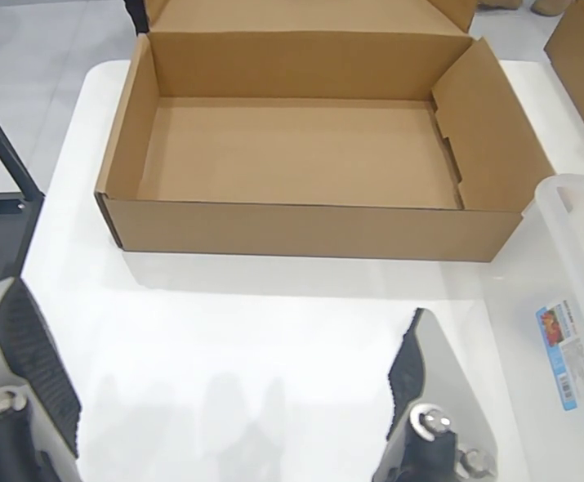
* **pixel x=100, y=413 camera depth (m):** 0.23
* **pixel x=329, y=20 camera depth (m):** 0.44
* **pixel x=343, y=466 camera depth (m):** 0.24
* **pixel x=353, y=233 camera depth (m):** 0.30
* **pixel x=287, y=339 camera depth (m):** 0.28
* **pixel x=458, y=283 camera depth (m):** 0.33
